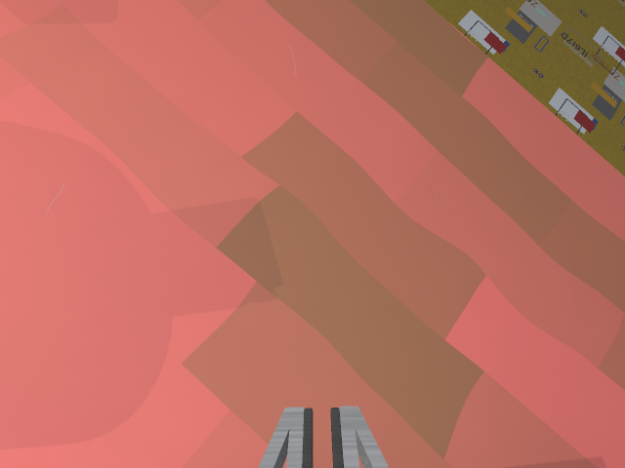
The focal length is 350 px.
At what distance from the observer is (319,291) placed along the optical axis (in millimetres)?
140

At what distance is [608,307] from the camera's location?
6.63 inches

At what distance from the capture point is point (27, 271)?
120 millimetres

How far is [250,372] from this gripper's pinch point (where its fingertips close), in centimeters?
4.4

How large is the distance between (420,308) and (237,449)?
87 mm

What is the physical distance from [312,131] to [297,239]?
5.0 cm

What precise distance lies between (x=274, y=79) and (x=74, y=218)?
0.099 meters

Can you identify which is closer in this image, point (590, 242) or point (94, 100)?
point (94, 100)

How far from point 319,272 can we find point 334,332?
24mm

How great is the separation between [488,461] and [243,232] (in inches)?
5.18

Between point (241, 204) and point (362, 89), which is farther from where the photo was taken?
point (362, 89)

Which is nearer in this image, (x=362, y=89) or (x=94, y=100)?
(x=94, y=100)

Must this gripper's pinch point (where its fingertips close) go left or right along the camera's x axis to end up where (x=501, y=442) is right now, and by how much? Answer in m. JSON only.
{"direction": "right", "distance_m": 0.073}

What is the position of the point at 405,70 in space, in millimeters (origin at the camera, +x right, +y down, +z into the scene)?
(47, -82, 176)

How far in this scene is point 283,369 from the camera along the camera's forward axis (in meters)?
0.130

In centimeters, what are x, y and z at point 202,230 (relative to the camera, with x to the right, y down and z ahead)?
(-4.2, -0.1, 13.6)

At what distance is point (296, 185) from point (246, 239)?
0.031 metres

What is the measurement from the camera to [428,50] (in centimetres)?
18.3

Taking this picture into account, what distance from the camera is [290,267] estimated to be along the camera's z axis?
14.0cm

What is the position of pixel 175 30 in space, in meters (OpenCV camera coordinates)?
(-0.060, -0.089, 0.154)

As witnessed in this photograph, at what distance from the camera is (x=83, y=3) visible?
0.148m

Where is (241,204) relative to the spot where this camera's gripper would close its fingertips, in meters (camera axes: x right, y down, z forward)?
(-0.031, -0.058, 0.050)

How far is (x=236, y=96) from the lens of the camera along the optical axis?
0.501ft

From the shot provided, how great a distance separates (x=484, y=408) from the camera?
0.469ft

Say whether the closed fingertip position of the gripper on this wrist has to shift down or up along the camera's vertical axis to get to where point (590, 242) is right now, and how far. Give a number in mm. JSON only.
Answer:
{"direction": "up", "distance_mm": 42}
